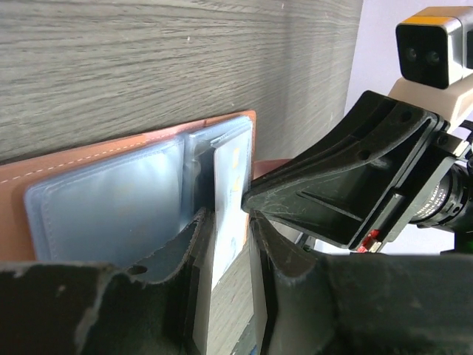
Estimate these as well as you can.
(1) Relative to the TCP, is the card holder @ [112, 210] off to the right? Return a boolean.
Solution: False
